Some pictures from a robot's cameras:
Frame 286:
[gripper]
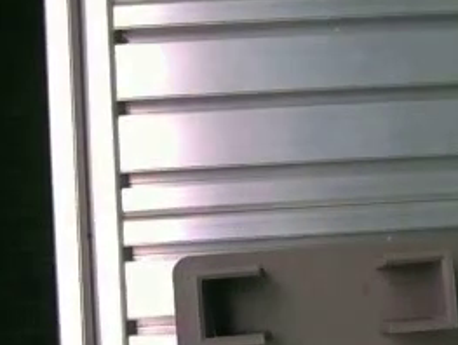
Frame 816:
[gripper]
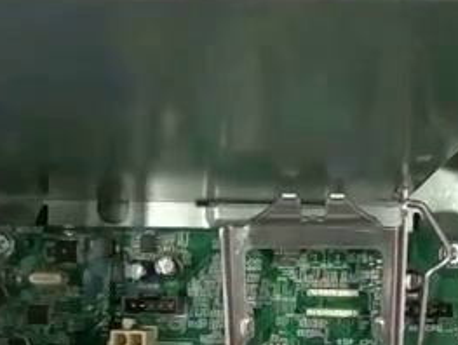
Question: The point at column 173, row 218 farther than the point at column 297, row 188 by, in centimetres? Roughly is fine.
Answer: 4

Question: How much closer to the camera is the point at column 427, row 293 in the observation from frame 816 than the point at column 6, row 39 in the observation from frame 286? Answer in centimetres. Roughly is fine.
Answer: 114

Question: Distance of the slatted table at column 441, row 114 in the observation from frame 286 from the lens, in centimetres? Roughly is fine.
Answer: 38

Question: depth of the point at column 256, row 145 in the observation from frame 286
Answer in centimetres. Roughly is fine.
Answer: 38

